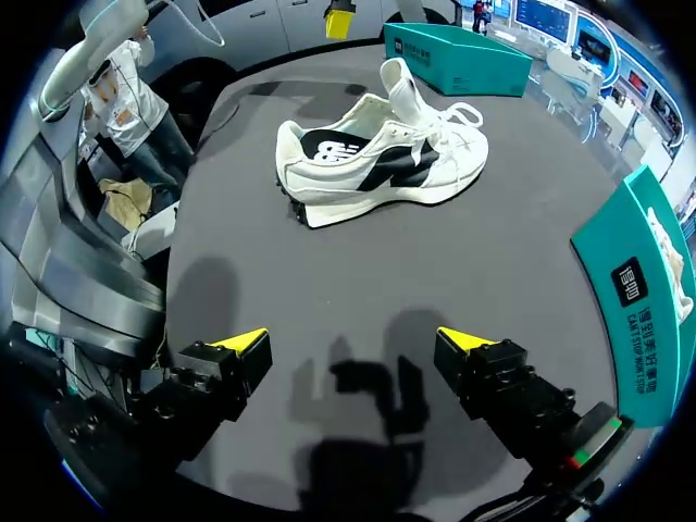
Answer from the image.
Input: Let me know whether the spot at pixel (210,231) is farther from the camera than 800 mm. Reply YES or NO.
Output: NO
Input: The spot at pixel (302,350) vs the spot at pixel (427,90): is the first one nearer the camera? Reply YES or NO.
Output: YES
Input: Can you tell me whether the spot at pixel (383,214) or the spot at pixel (511,137) is closer to the camera? Tell me briefly.
Output: The spot at pixel (383,214), it seems.
Input: How far back from the lens is the spot at pixel (213,223)? Answer in mm. No need to be exact. Tell me briefly.
Output: Approximately 318 mm.
